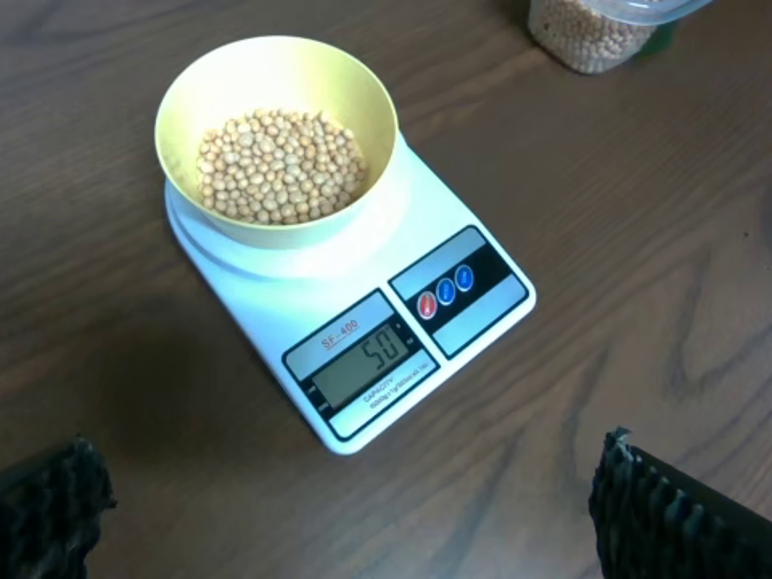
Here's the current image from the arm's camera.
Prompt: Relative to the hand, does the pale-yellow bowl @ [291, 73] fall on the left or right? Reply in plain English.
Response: Left, judging by the image.

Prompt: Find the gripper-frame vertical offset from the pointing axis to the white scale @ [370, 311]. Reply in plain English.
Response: The gripper should go 6.4 centimeters down.

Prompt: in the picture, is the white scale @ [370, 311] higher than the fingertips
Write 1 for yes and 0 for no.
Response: 1.

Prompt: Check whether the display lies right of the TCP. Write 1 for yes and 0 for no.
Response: 1

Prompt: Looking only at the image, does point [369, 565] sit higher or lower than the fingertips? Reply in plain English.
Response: Point [369, 565] is lower in the image.

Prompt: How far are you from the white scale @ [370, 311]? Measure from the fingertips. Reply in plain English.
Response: It's 19.2 centimeters.

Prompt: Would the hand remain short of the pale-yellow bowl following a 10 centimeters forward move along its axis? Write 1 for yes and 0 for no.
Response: 1

